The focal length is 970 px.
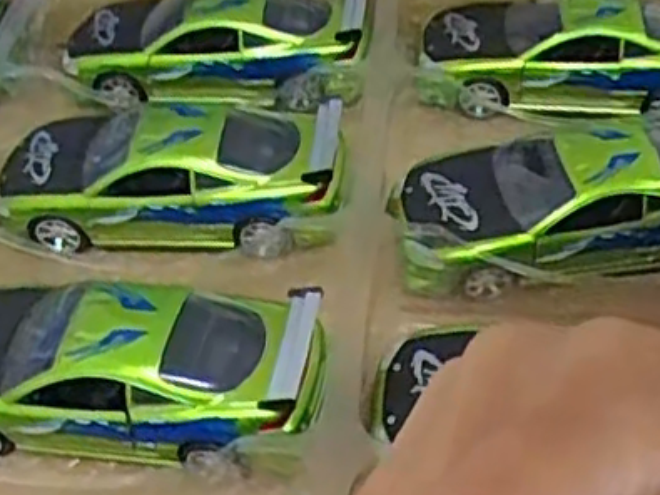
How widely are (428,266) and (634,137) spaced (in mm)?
85

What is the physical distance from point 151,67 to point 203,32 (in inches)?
1.04

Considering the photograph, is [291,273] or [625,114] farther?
[625,114]

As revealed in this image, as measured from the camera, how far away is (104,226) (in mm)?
358

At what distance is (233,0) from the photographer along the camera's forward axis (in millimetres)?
407

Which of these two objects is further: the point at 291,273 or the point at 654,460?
the point at 291,273

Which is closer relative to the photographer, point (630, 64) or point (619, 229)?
point (619, 229)

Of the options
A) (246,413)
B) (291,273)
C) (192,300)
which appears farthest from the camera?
(291,273)

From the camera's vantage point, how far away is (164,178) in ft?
1.135

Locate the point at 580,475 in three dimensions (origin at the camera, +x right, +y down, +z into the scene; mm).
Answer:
(33, 30, 125)

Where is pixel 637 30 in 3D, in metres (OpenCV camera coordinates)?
(0.122, -0.086, 0.382)

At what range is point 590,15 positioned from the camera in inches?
15.07

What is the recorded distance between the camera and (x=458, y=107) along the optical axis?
39.6 cm

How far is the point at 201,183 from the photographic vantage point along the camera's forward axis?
1.134 ft

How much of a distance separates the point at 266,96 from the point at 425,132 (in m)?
0.068

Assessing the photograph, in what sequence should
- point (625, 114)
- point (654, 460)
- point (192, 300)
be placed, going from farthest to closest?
point (625, 114), point (192, 300), point (654, 460)

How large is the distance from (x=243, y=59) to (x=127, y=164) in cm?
8.0

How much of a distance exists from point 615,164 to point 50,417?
0.197 metres

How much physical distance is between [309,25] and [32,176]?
0.450ft

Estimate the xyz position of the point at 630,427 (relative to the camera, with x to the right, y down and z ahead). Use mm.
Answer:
(41, 24, 129)

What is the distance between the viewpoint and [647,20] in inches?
15.45

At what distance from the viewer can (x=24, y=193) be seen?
356 mm

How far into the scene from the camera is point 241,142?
0.365 m
